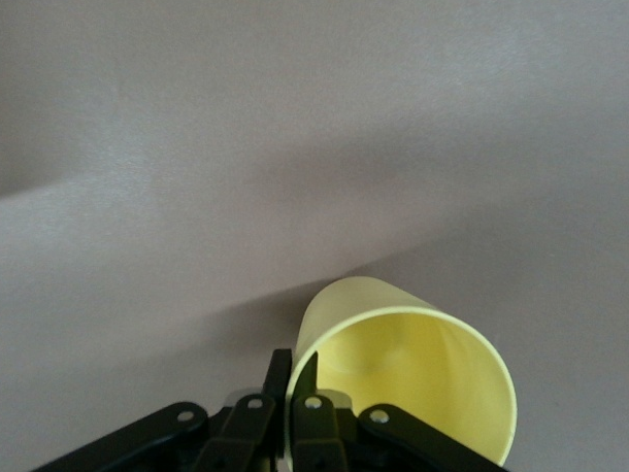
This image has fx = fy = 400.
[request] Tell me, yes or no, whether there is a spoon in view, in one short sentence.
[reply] No, there is no spoon in view.
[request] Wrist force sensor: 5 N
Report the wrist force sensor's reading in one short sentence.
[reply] The wrist force sensor reads 5 N.
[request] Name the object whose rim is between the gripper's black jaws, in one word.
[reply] Cup
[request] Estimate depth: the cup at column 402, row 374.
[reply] roughly 20.2 centimetres
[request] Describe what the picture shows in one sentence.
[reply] A black gripper holds a pale yellow cup by its rim against a plain grey surface.
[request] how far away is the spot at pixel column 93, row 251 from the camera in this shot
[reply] roughly 19.9 centimetres
